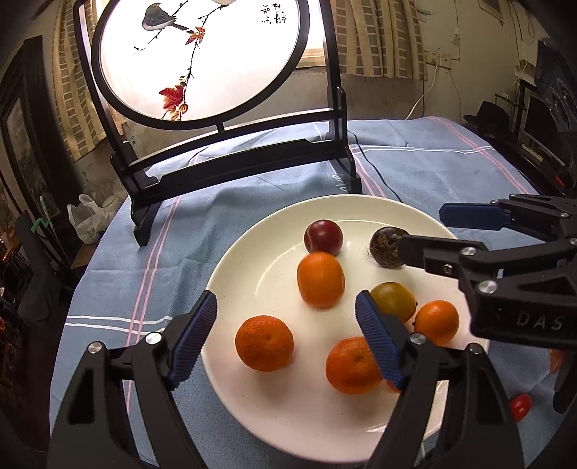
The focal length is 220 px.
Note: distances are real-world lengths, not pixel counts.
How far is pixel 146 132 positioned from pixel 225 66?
0.930 m

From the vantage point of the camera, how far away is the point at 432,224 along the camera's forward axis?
7.69 inches

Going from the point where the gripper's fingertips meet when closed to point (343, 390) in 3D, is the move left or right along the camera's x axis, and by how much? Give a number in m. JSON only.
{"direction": "right", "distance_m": 0.039}

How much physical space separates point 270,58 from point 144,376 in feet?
1.068

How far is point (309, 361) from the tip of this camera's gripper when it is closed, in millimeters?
72

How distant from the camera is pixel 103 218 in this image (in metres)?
0.777

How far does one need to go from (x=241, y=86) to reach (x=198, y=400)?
0.352 metres

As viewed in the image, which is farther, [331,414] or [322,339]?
[322,339]

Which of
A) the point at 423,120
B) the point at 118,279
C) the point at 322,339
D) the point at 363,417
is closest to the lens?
the point at 363,417

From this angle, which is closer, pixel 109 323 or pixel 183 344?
pixel 183 344

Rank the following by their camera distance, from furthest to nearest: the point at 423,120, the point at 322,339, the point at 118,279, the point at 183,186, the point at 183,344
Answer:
the point at 423,120 → the point at 183,186 → the point at 118,279 → the point at 322,339 → the point at 183,344

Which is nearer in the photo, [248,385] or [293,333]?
[248,385]

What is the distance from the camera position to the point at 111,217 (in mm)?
833

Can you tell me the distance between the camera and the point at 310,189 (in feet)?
1.064

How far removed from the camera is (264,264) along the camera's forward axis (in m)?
0.224

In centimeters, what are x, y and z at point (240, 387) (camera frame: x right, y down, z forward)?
(-3.3, 11.2, 13.5)

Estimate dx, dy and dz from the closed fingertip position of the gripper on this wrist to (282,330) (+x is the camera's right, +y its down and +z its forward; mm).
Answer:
(-2, 33, 22)

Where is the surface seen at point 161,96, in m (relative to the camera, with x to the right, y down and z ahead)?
(-0.165, -0.188, 0.217)

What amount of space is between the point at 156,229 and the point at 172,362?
1.009 feet

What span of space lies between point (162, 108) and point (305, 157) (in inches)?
8.75

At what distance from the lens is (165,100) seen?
223mm

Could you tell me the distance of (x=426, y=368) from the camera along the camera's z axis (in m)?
0.054

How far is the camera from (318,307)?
0.189 meters

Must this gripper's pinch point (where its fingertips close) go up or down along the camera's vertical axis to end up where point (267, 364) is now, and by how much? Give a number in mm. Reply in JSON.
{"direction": "down", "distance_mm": 56}

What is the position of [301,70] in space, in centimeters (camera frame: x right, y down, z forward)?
(6.7, -70.3, 74.0)

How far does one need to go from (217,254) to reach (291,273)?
9.9cm

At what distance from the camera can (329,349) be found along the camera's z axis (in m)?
0.161
